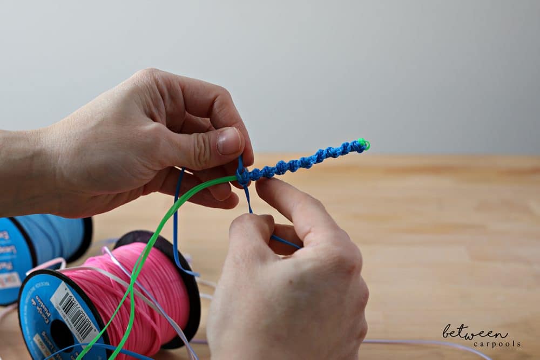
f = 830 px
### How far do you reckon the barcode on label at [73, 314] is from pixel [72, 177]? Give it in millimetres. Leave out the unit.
89

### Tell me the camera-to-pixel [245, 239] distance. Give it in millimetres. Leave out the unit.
469

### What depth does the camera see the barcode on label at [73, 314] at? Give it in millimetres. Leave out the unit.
535

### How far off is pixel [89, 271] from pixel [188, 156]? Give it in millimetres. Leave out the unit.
108

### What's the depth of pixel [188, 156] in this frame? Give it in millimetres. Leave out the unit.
535

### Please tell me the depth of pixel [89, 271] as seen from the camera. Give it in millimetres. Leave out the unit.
561

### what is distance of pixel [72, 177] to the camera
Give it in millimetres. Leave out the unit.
534

